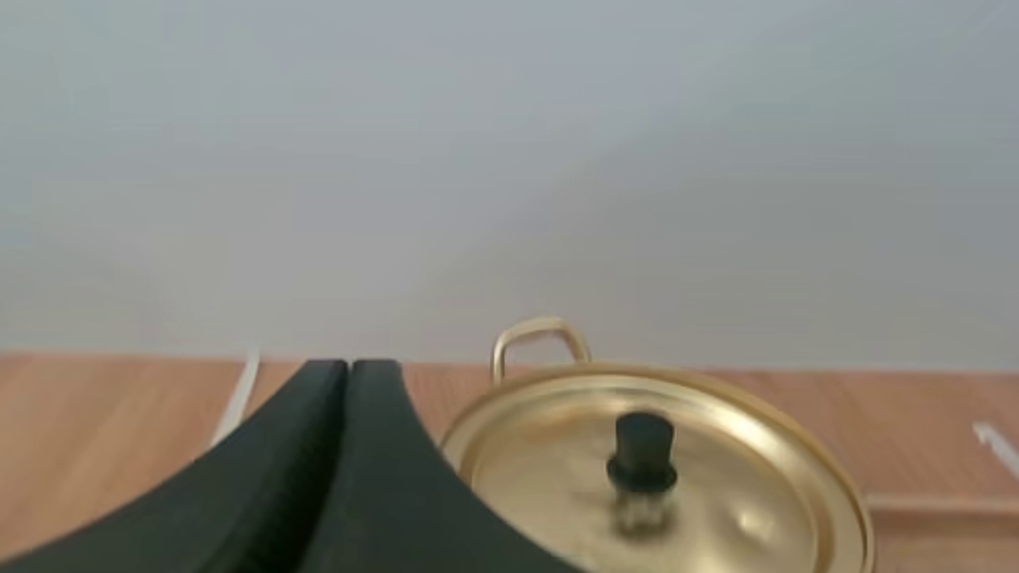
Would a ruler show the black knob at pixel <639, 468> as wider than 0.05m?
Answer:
No
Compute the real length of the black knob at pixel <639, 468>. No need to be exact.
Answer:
3cm
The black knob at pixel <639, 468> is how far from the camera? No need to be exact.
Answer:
30cm
